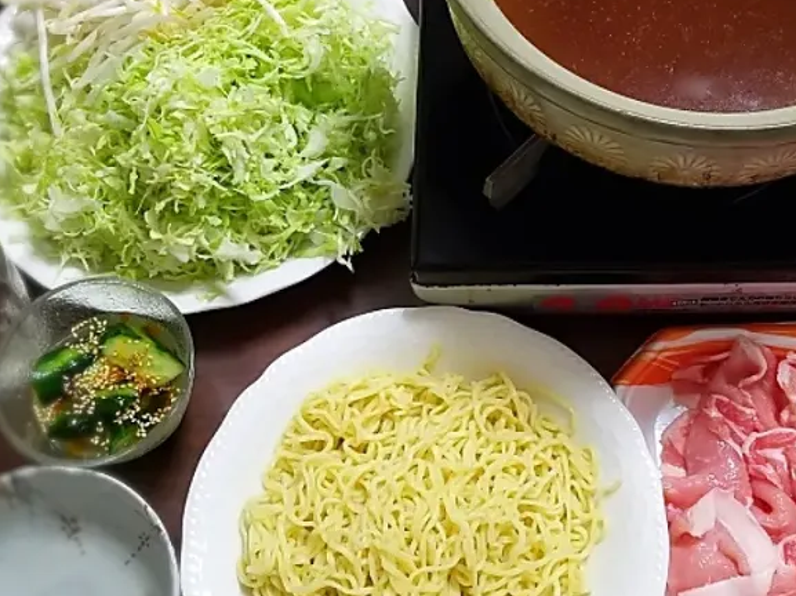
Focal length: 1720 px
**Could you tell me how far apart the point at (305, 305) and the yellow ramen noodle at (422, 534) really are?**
Approximately 15.4 centimetres.

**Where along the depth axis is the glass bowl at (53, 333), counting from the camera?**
I'd say 89.0 centimetres.

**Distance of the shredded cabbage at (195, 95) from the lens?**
The depth is 89.1 centimetres.

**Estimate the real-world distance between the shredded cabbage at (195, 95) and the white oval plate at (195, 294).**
Best guess: 10.3 centimetres.

